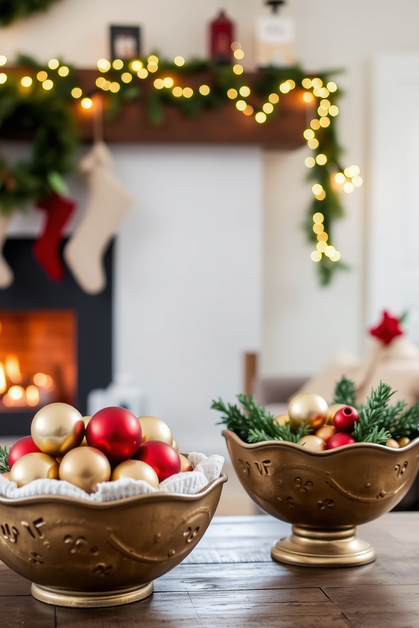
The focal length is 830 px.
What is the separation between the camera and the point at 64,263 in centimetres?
351

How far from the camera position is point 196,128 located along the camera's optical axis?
133 inches

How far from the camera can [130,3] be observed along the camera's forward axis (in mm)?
3615

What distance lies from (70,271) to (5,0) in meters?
1.14

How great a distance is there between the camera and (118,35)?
3.47 metres

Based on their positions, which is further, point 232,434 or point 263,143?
point 263,143

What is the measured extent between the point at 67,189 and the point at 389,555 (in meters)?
2.70

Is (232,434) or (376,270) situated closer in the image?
(232,434)

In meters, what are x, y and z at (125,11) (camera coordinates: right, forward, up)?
(-0.36, 3.61, 1.29)

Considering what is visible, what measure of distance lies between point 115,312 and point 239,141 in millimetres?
871

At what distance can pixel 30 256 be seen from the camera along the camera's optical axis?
11.4 ft

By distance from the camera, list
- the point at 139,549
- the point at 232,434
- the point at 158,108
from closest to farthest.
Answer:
the point at 139,549, the point at 232,434, the point at 158,108

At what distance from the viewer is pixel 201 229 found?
349 cm

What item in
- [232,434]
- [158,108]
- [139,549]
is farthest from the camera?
[158,108]

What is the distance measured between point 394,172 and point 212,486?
3.26 metres

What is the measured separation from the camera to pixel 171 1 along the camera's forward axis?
3.63 m

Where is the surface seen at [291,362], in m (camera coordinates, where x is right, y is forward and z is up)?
(0.38, 3.83, -0.23)

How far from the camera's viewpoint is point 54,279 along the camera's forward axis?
3.39 metres

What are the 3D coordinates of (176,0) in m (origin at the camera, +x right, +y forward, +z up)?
(-0.14, 3.63, 1.35)

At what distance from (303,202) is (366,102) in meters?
0.54

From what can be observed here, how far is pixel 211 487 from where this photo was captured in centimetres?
76

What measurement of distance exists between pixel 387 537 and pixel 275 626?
0.34 m

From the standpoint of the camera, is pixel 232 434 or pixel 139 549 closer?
pixel 139 549
